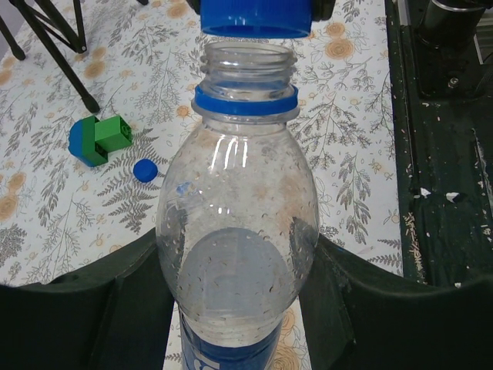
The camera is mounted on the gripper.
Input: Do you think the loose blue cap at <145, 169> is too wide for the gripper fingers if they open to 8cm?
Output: Nope.
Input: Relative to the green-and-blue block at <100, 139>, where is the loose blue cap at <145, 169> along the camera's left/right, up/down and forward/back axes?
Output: 6.4cm to the right, 4.2cm down, 1.1cm back.
